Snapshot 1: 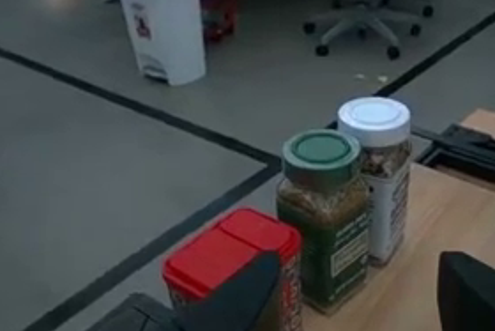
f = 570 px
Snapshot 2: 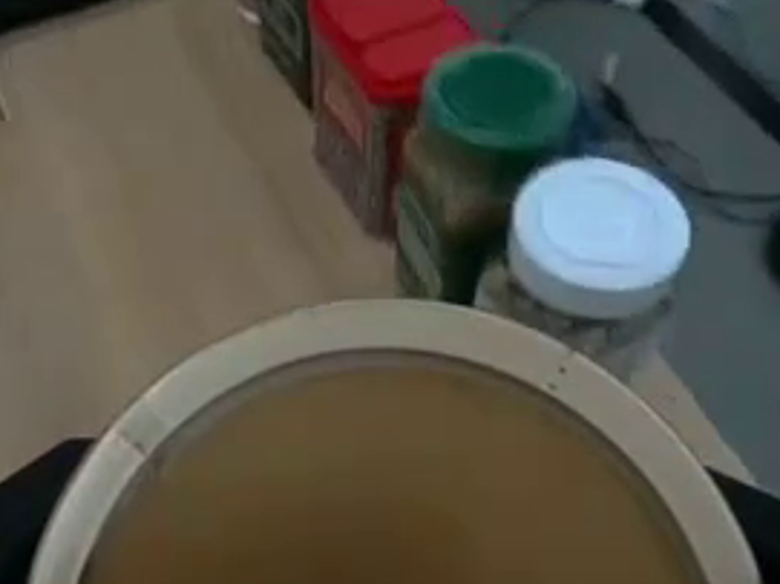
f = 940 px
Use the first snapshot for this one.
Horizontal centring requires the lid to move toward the left.
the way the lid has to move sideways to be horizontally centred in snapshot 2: left.
